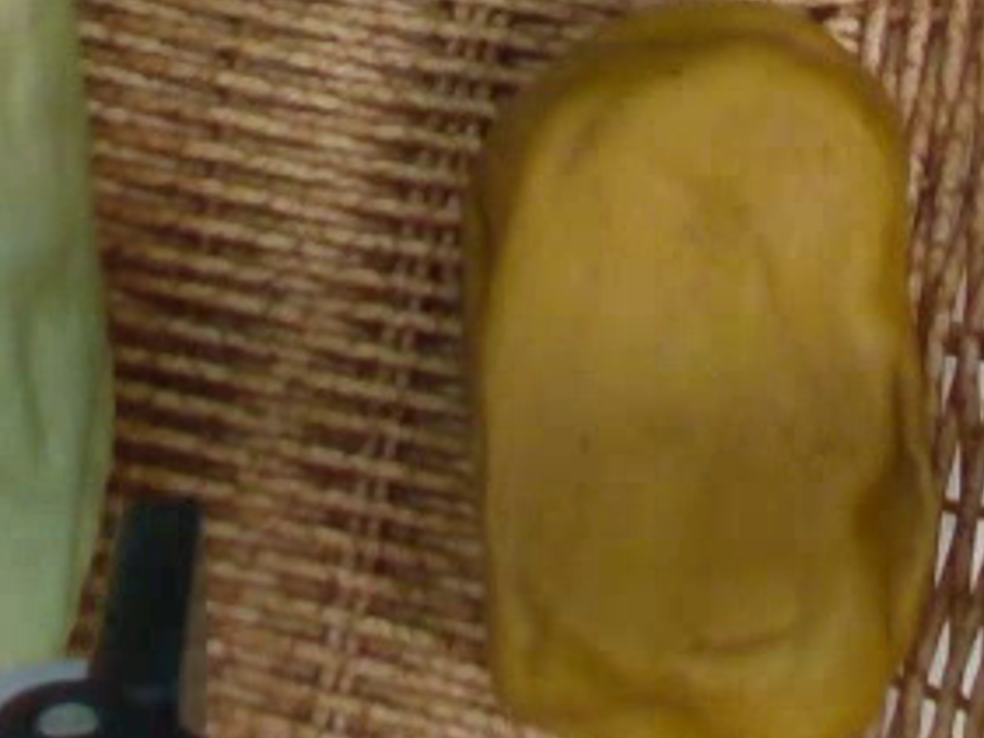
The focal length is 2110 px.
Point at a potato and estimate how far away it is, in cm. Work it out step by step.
Location: (702, 393)
Endpoints: (475, 402), (930, 384)
Size in pixels = sqrt((930 - 475)^2 + (402 - 384)^2) = 455 px
True size: about 5.1 cm
Depth = focal length * true size / size in pixels = 2110 * 5.1 / 455 = 23.7 cm
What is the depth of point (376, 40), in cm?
29.5
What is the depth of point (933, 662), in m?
0.270
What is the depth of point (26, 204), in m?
0.251
